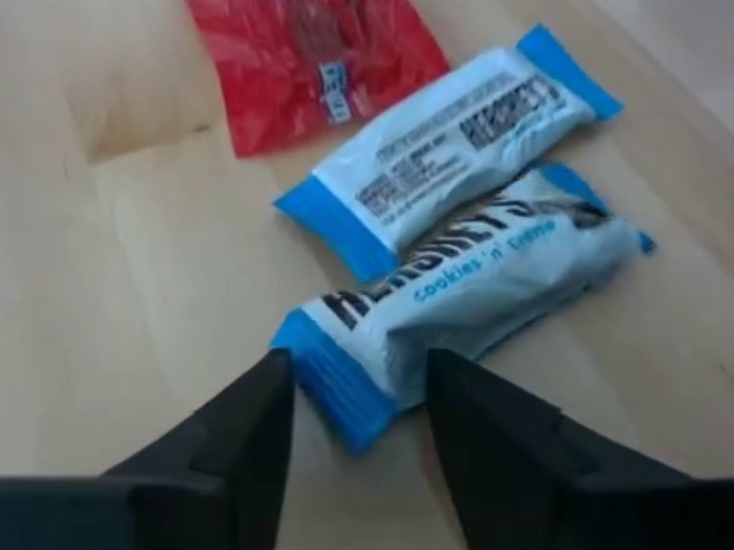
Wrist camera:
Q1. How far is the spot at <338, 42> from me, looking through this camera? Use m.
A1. About 0.143 m.

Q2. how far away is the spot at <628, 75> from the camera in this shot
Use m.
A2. About 0.160 m.

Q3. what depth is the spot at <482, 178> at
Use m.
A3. About 0.126 m.

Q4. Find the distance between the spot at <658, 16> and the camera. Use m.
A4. About 0.172 m.

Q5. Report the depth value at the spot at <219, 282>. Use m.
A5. About 0.117 m.

